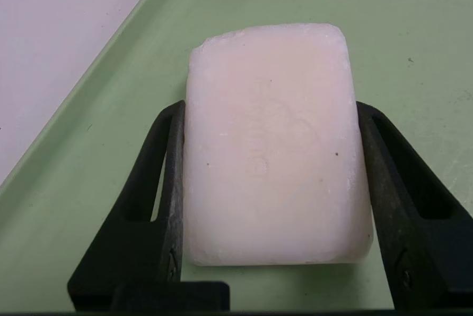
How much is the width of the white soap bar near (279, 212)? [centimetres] 5.5
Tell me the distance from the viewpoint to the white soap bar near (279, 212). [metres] 0.100
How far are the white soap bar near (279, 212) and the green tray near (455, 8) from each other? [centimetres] 12.8
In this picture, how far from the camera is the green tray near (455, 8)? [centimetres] 15.4
